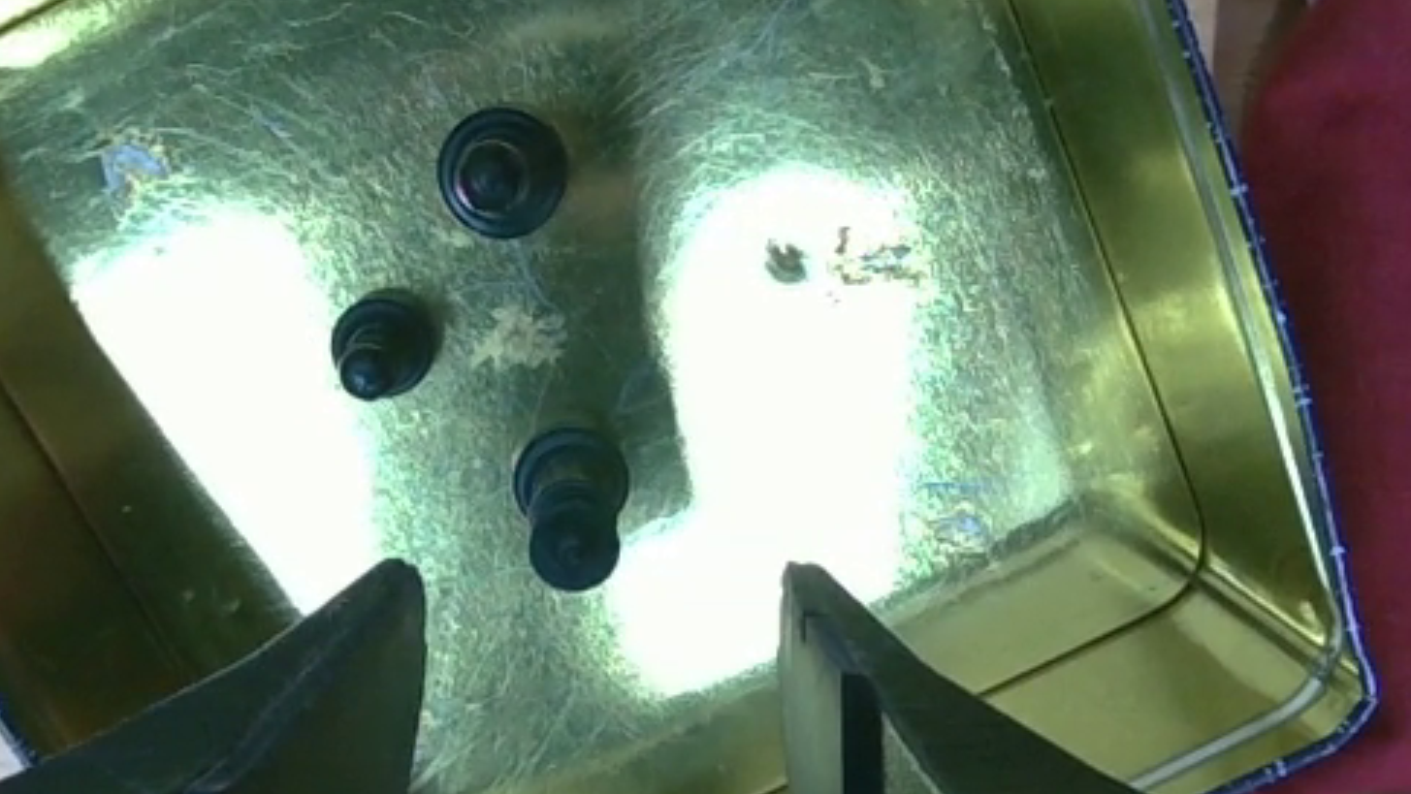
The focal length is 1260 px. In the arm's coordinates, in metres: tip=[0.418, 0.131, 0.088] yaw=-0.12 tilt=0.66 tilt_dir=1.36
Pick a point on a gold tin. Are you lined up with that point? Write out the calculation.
Gold tin: at (48, 175)
Spot straight below the gripper: (590, 510)
Error right in the image ~ -0.081 m
Error up in the image ~ 0.049 m
Image right, in the arm's axes = (cos(yaw), sin(yaw)) = (cos(-0.12), sin(-0.12)) = (0.993, -0.120)
Image up, in the arm's axes = (-sin(yaw), cos(yaw)) = (0.120, 0.993)
Move = error right * image right + error up * image up = -0.081 * (0.993, -0.120) + 0.049 * (0.120, 0.993) = (-0.075, 0.058) m
Goal = tip + move = (0.418, 0.131) + (-0.075, 0.058) = (0.343, 0.189) m
Length of the move = sqrt((-0.075)**2 + 0.058**2) = 0.095 m
Lined up (within 0.02 m)? 0.095 >= 0.02, so no
